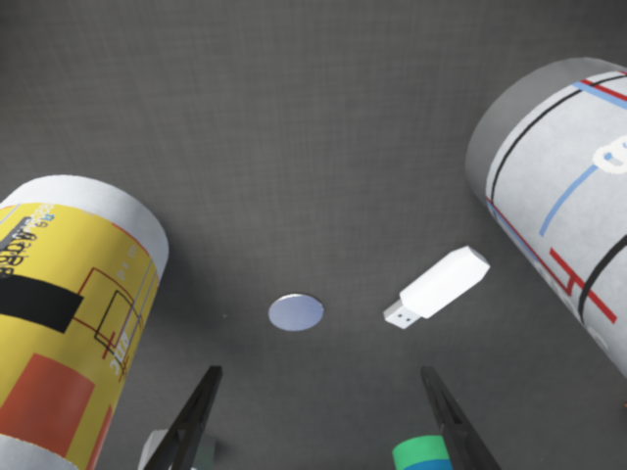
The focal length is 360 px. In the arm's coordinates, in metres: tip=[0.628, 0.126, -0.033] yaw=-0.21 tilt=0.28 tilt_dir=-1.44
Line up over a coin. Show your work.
Coin: at (295, 310)
Going straight down, the gripper lands at: (315, 318)
Gap right in the picture ≈ -0.009 m
Gap up in the picture ≈ 0.006 m
Picture right, in the arm's axes = (cos(yaw), sin(yaw)) = (cos(-0.21), sin(-0.21)) = (0.978, -0.208)
Picture up, in the arm's axes = (-sin(yaw), cos(yaw)) = (0.208, 0.978)
Move = gap right × picture right + gap up × picture up = -0.009 × (0.978, -0.208) + 0.006 × (0.208, 0.978) = (-0.008, 0.008) m
New position = tip + move = (0.628, 0.126) + (-0.008, 0.008) = (0.620, 0.134) m
Distance to move = √((-0.008)² + 0.008²) = 0.011 m
Already lined up (within 0.02 m)? 0.011 < 0.02, so yes
